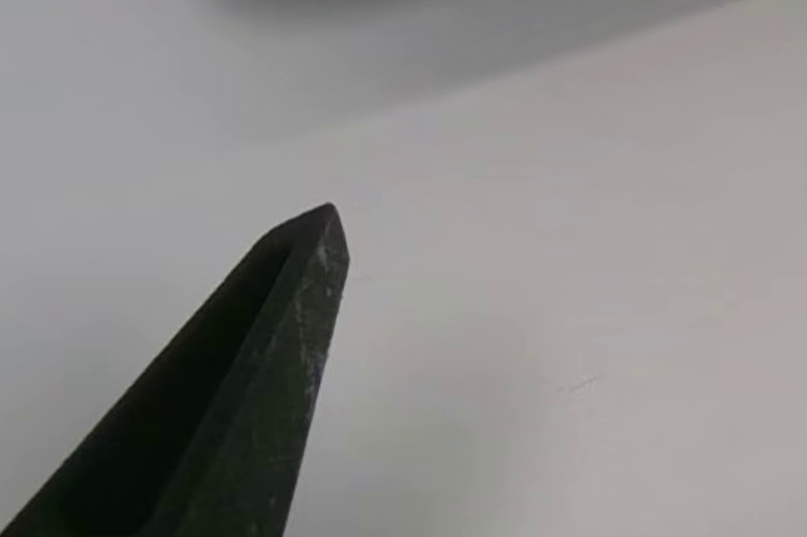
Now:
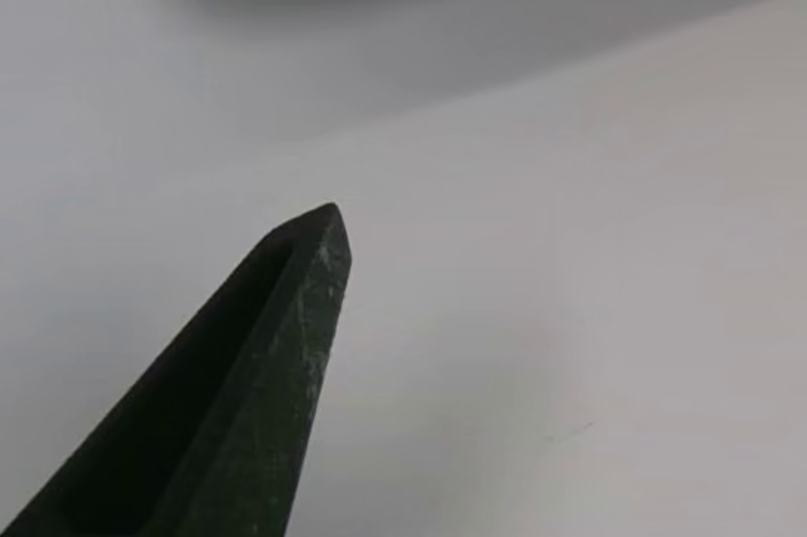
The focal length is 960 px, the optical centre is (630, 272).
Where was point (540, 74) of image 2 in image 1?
[548, 63]
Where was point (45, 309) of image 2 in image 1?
[90, 278]
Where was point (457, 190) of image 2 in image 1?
[472, 167]
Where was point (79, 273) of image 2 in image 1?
[121, 246]
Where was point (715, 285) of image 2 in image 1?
[710, 251]
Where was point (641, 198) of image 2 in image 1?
[641, 173]
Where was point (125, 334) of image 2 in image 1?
[164, 300]
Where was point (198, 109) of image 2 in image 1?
[231, 96]
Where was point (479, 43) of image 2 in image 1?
[492, 35]
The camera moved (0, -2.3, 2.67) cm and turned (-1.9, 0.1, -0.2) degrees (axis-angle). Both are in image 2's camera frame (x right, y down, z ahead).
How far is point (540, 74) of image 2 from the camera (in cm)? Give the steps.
Match in image 1: (548, 63)
Lens distortion: small
With the camera's turn undone = (548, 63) rotated by (1.9, -0.1, 0.2) degrees = (546, 29)
Disparity in y = 29 - 74 = -45 px
Pixels from centre = 29 - 272 = -243 px
Depth = (focal length · move down - pixels from centre · move ahead) / disparity = (960 · (-2.3) - (-243) · 2.67) / (-45) = (-2208 - (-648.81)) / (-45) = -1559.19 / (-45) = 34.6 cm
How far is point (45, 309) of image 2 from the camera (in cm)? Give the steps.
Match in image 1: (90, 278)
Lens distortion: small
With the camera's turn undone = (90, 278) rotated by (1.9, -0.1, 0.2) degrees = (88, 244)
Disparity in y = 244 - 309 = -65 px
Pixels from centre = 244 - 272 = -28 px
Depth = (focal length · move down - pixels from centre · move ahead) / disparity = (960 · (-2.3) - (-28) · 2.67) / (-65) = (-2208 - (-74.76)) / (-65) = -2133.24 / (-65) = 32.8 cm
